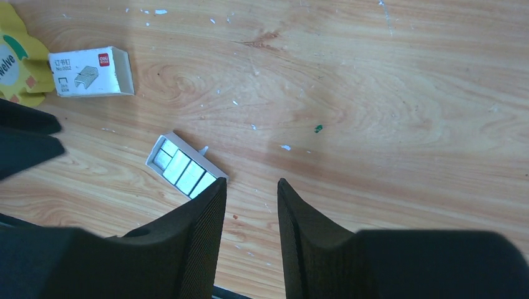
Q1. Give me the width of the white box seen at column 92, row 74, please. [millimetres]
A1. Approximately 31 millimetres.

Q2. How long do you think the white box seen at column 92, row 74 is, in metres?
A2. About 0.058 metres.

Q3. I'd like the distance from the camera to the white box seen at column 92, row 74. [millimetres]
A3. About 187 millimetres.

